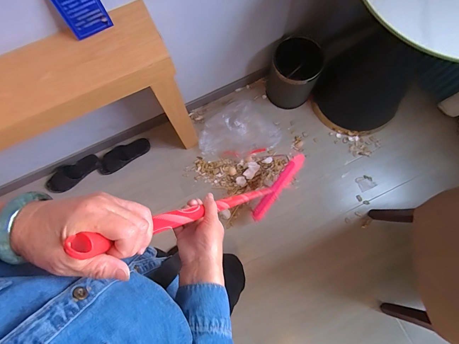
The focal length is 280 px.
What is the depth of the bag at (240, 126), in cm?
128.2
